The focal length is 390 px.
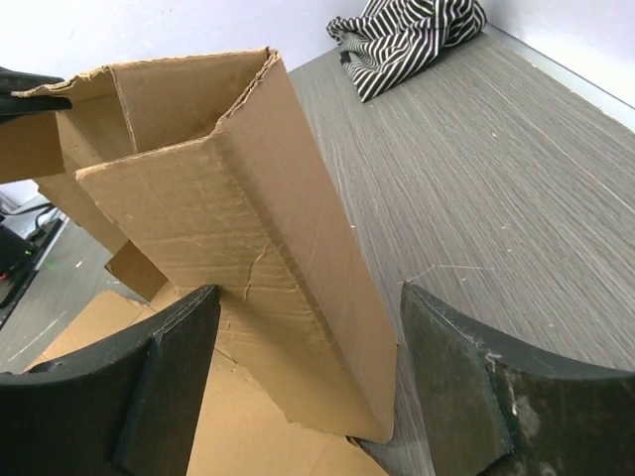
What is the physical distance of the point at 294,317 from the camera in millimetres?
142

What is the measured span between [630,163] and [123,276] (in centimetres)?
40.9

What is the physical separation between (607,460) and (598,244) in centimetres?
22.4

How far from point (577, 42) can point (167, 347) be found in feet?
1.357

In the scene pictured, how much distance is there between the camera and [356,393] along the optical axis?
0.170 metres

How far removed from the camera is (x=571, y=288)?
218mm

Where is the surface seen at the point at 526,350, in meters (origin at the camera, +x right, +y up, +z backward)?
(0.045, -0.023, -0.082)

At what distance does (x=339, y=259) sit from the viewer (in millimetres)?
161

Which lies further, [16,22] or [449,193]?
[16,22]

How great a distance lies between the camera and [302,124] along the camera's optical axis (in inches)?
5.56

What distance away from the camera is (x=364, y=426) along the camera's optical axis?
0.195 meters

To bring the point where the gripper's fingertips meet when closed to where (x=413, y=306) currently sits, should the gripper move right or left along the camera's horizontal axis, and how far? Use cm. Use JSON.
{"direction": "right", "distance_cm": 3.6}

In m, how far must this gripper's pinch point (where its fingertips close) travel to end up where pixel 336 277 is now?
0.014

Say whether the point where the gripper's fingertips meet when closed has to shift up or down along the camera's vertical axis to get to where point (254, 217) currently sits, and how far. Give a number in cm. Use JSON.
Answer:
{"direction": "up", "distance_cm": 2.5}

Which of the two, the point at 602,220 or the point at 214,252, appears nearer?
the point at 214,252

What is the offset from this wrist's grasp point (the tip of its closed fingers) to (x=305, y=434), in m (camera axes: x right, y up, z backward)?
(-0.002, -0.096, -0.080)

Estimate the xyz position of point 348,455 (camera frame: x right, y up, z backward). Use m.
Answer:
(0.020, -0.116, -0.211)

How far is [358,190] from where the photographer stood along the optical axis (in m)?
0.367

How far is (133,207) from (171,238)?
0.60 inches

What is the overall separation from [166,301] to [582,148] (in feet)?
1.235

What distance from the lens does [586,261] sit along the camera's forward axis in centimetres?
22.4

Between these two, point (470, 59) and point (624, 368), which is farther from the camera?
point (470, 59)

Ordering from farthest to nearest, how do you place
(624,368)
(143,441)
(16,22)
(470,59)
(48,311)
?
(16,22)
(48,311)
(470,59)
(624,368)
(143,441)

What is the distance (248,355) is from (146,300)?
25.7cm

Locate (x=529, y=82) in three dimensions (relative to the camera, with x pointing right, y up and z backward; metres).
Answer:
(0.204, 0.150, -0.362)

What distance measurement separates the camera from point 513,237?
0.258 meters

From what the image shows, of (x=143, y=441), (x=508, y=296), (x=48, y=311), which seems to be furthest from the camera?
(x=48, y=311)
